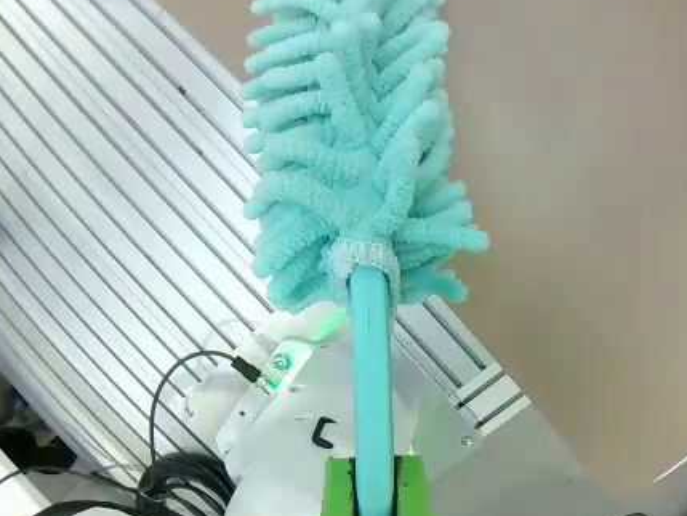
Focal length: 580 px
The spot at pixel x=189, y=459 and the spot at pixel x=678, y=505: distance?
[a] 0.907 m
[b] 0.610 m
[c] 1.350 m
[d] 2.009 m
[c] 1.350 m
is the spot at pixel x=551, y=29 more distant from the lens than the spot at pixel x=76, y=186
[a] Yes
[b] No
[b] No
does the camera sit more than 0.34 m from the spot at pixel x=364, y=44
[a] No
[b] Yes
[a] No
The spot at pixel x=482, y=454 is it farther from camera than the spot at pixel x=450, y=388?
[a] Yes
[b] No
[a] Yes
What is the depth value of the spot at pixel x=678, y=505?
[a] 12.738 m
[b] 2.761 m
[c] 1.285 m
[d] 5.930 m
[c] 1.285 m
From this vantage point, how far off is the spot at pixel x=189, y=459?
[a] 0.130 m
[b] 0.621 m
[c] 0.219 m
[d] 0.369 m
[b] 0.621 m
What distance separates the spot at pixel x=364, y=44 from the spot at pixel x=551, y=29?
[a] 0.245 m
[b] 0.054 m
[c] 0.115 m
[a] 0.245 m
Taking depth into account, what's the distance between the spot at pixel x=76, y=186 and the spot at pixel x=482, y=454?
[a] 1.142 m
[b] 0.520 m
[a] 1.142 m
